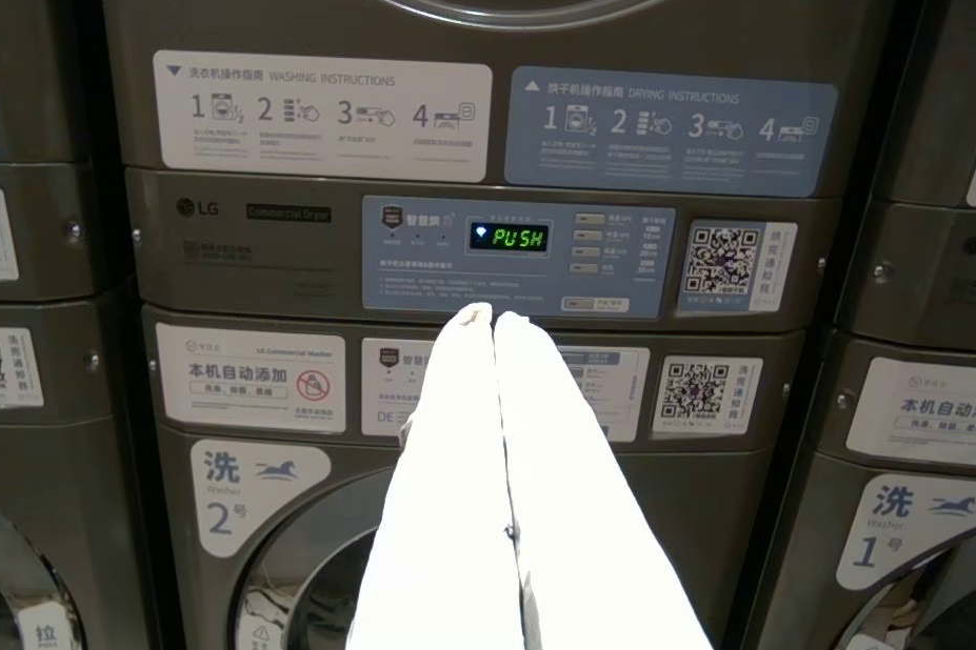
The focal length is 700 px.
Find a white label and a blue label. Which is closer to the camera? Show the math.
White label: pixel (940, 414), depth ≈ 68.5 cm
Blue label: pixel (613, 130), depth ≈ 59.2 cm
Depths: 59.2 < 68.5
Closer to the camera: blue label
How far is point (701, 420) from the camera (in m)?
0.716
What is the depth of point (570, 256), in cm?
63.4
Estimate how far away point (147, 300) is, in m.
0.674
